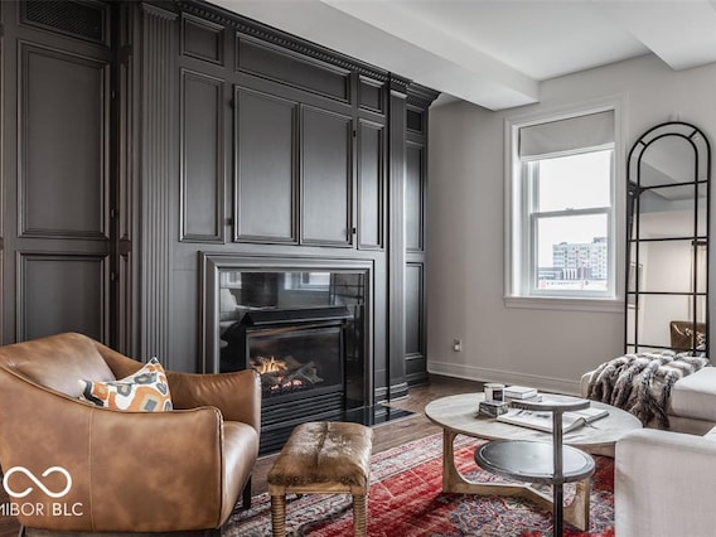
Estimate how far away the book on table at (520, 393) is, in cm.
260.5
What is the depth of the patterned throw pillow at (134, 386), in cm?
208.2
